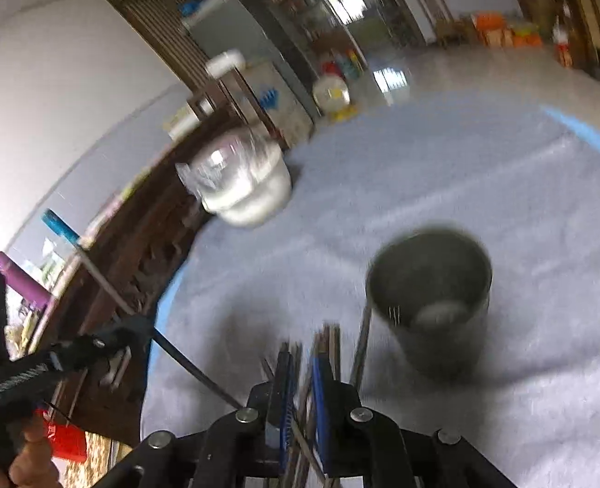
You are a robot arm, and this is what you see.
The surface at 484,383 is how far from the camera?
16.8 cm
please estimate depth for the surface at 148,420
32.2 cm
How far away does the surface at 278,399 sit from the point where this was shot?
8.6 cm
How far away does the surface at 426,83 sit from the point where this was shot?
218.4 cm
how far away is the surface at 294,71 from the camera in this shot
241.5 cm
Which is closer: the surface at 401,98, the surface at 280,241?
the surface at 280,241
